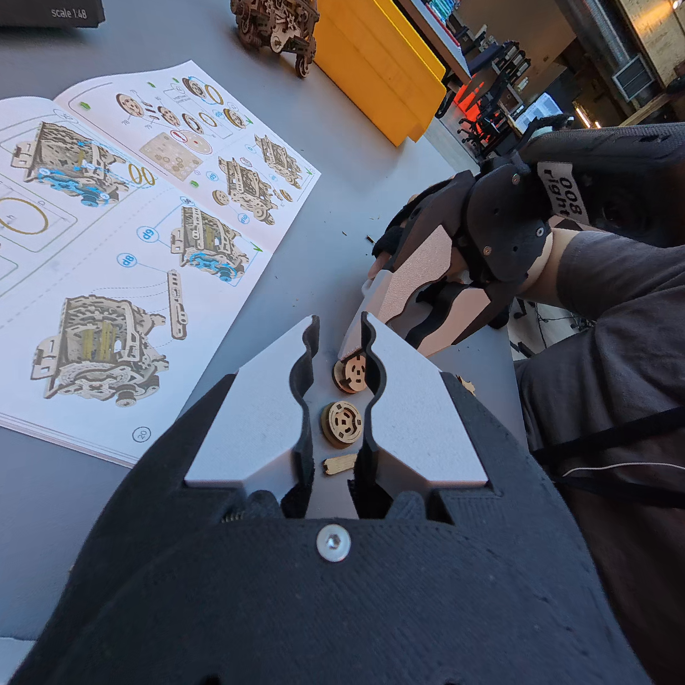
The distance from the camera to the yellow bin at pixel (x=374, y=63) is 16 inches.
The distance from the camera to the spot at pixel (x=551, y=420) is 13 inches.
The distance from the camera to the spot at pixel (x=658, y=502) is 9 inches.
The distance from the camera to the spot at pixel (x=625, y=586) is 9 inches.
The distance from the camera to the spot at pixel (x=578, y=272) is 14 inches.
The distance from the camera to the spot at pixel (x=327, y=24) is 16 inches.
